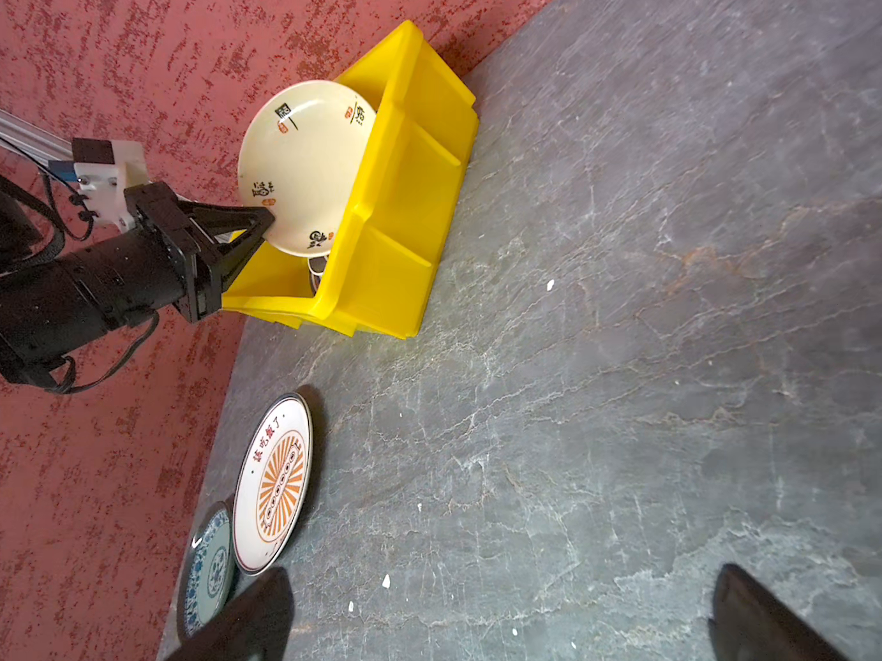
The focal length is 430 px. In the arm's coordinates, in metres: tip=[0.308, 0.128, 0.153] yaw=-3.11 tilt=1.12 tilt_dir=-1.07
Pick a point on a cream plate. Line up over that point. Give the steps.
Cream plate: pixel (299, 164)
Spot straight below the gripper: (709, 587)
Error right in the picture ≈ -0.276 m
Error up in the picture ≈ 0.354 m
Picture right, in the arm's axes = (cos(yaw), sin(yaw)) = (cos(-3.11), sin(-3.11)) = (-1.000, -0.032)
Picture up, in the arm's axes = (-sin(yaw), cos(yaw)) = (0.032, -1.000)
Move = error right × picture right + error up × picture up = -0.276 × (-1.000, -0.032) + 0.354 × (0.032, -1.000) = (0.287, -0.345) m
New position = tip + move = (0.308, 0.128) + (0.287, -0.345) = (0.595, -0.217) m
Distance to move = √(0.287² + (-0.345)²) = 0.449 m
Lined up already (within 0.02 m)? 0.449 ≥ 0.02, so no
